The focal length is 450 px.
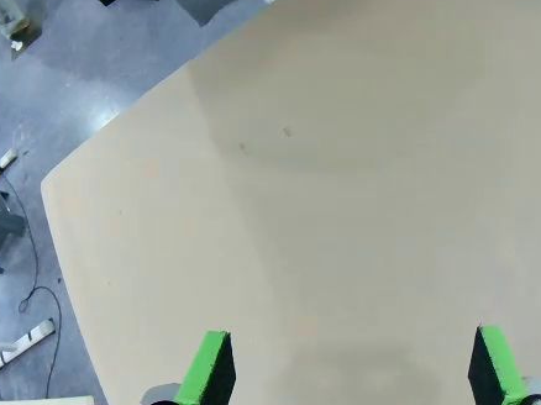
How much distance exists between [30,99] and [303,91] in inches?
83.94

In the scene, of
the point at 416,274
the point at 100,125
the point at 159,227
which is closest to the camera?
the point at 416,274

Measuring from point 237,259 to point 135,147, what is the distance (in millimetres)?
226

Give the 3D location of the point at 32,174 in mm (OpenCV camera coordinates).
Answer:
(-1161, -126, 1965)

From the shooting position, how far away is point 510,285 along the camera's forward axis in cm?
38.6

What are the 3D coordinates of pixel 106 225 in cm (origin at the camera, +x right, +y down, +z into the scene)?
(-22.2, 3.2, 57.9)

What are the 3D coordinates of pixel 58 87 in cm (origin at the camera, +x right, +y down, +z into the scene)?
(-108.5, -58.0, 205.1)

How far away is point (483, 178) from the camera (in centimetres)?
42.0

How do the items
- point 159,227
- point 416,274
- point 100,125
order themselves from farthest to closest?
point 100,125
point 159,227
point 416,274

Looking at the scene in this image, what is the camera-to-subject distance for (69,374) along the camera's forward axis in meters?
1.620

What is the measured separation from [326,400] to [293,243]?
17.1 centimetres

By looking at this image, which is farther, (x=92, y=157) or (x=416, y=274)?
(x=92, y=157)

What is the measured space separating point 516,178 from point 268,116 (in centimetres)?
29.2

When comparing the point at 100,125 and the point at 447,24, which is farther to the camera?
the point at 100,125

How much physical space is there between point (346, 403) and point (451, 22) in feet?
1.451

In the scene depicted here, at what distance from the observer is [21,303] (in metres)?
1.811

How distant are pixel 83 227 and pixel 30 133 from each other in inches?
70.63

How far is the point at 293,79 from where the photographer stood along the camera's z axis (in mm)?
528

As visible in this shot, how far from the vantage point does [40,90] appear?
210.5cm

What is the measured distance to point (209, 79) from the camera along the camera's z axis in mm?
576

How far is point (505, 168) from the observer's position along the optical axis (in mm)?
413

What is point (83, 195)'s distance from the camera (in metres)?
0.608

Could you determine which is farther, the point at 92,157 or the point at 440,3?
the point at 92,157
